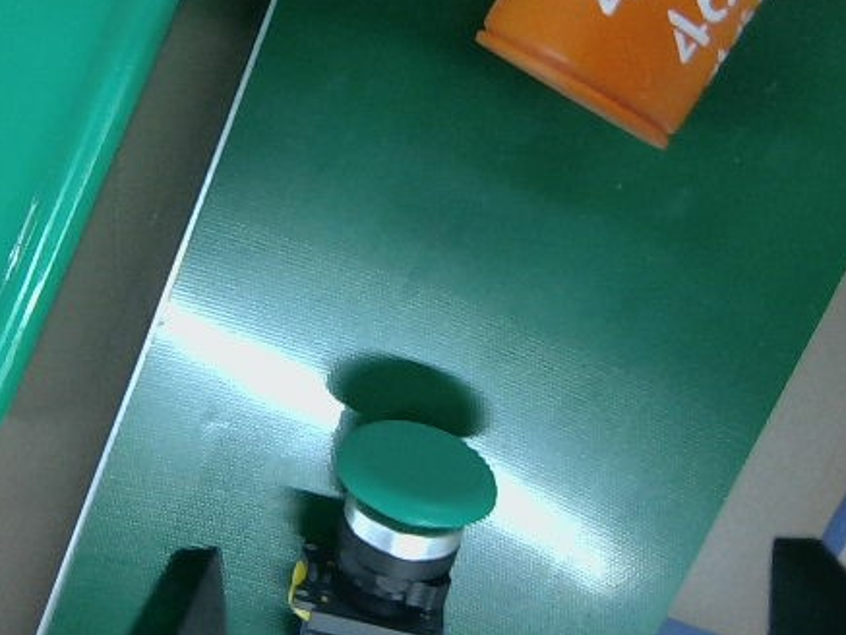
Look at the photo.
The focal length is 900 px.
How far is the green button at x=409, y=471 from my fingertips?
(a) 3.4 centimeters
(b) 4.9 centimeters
b
